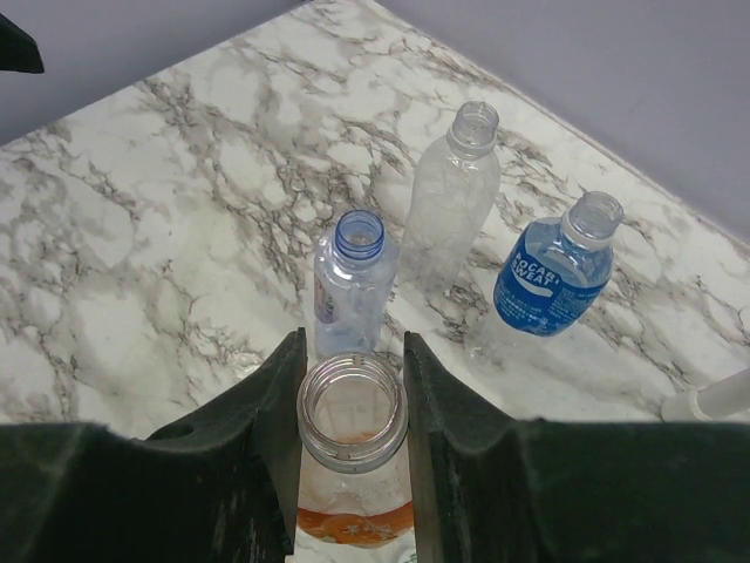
To slide the blue-labelled bottle at (556, 270) away from the centre of the photo, which side of it should you push on, right or left?
A: right B: left
=> B
Ranking the objects by how close they appear to the image's bottom edge, closest first, does the slim bottle at (457, 176) rank above the blue-labelled bottle at (556, 270)?
A: no B: yes
=> A
If you spun the picture half a turn, which of the blue-labelled bottle at (556, 270) or the slim bottle at (457, 176) would sit lower in the frame?
A: the blue-labelled bottle B: the slim bottle
=> B
